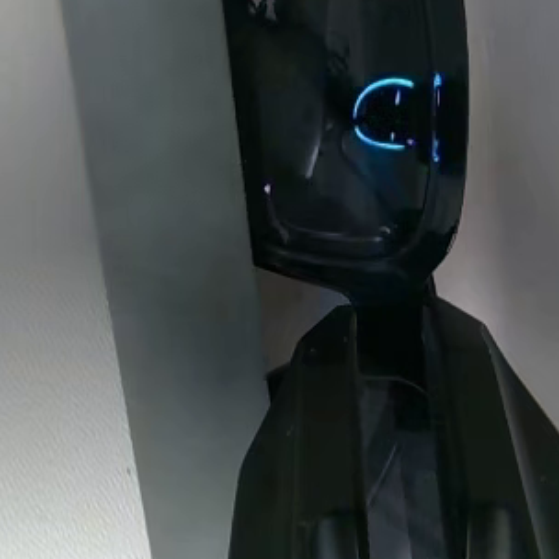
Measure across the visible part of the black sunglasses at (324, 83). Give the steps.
True size ≈ 4.0 cm
Edge pixels: (234, 94), (468, 67)
Apparent size = √((468 − 234)² + (94 − 67)²) = 236 px
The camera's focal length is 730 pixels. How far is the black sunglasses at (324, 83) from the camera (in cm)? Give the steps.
Depth = focal length × true size ÷ apparent size = 730 × 4.0 ÷ 236 = 12.4 cm
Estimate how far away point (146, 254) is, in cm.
13.9
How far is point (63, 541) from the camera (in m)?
0.147
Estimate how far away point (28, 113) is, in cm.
13.1
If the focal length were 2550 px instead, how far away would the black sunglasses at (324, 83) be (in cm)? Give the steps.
Depth = focal length × true size ÷ apparent size = 2550 × 4.0 ÷ 236 = 43.2 cm
